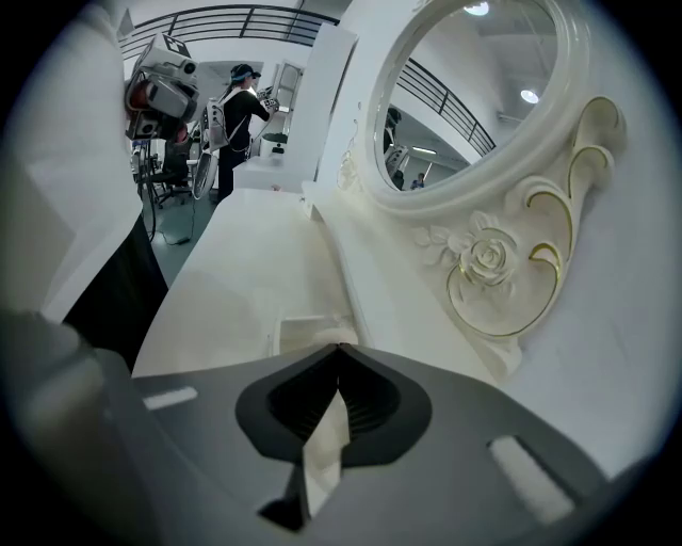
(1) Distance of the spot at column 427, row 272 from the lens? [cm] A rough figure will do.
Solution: I'd say 23 cm.
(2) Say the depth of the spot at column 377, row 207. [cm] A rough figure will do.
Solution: I'd estimate 34 cm.
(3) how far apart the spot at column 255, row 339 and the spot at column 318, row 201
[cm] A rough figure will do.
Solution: Approximately 38 cm.
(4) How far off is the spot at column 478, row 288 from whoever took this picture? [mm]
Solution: About 154 mm.
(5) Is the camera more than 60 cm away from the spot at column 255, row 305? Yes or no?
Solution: no
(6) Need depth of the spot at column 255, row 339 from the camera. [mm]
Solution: Roughly 197 mm.
